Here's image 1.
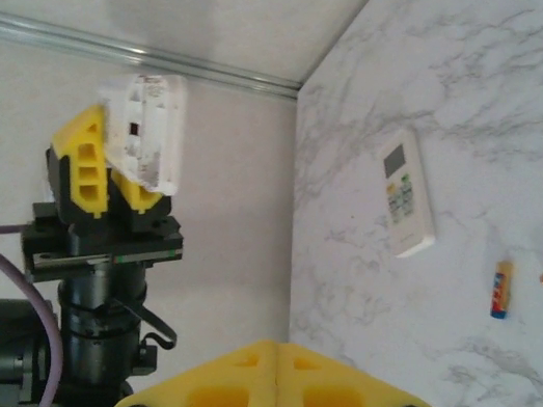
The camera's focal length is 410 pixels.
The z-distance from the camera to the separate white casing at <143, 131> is 7 inches.
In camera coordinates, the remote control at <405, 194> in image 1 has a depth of 16 inches.
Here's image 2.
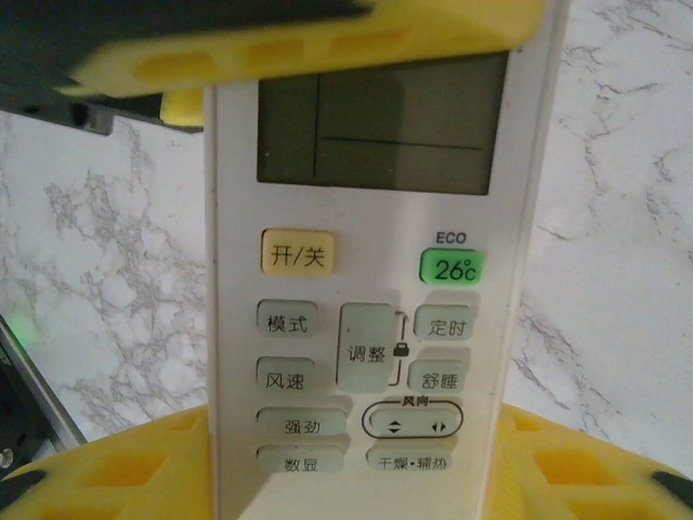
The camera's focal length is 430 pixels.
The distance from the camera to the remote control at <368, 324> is 3 inches.
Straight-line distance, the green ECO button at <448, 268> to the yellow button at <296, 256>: 1 inch.
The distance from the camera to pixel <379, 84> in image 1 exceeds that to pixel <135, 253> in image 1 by 11 inches.
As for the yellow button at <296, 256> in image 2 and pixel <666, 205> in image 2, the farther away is pixel <666, 205> in image 2.
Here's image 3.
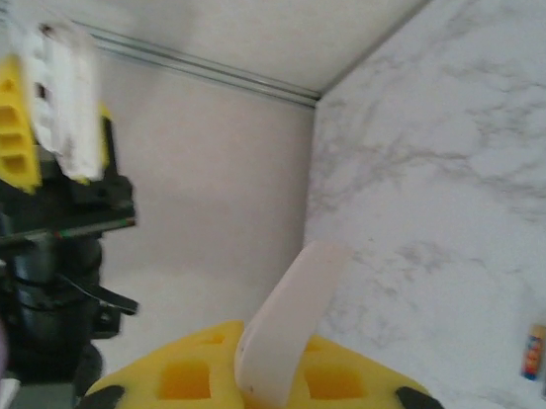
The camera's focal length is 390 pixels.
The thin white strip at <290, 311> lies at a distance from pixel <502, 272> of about 14 inches.
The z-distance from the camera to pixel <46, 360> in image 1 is 11 inches.
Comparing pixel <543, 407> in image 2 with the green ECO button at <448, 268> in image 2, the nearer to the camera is the green ECO button at <448, 268> in image 2.
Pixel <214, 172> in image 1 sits 32 inches from the camera.
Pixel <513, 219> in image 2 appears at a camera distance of 3 inches.
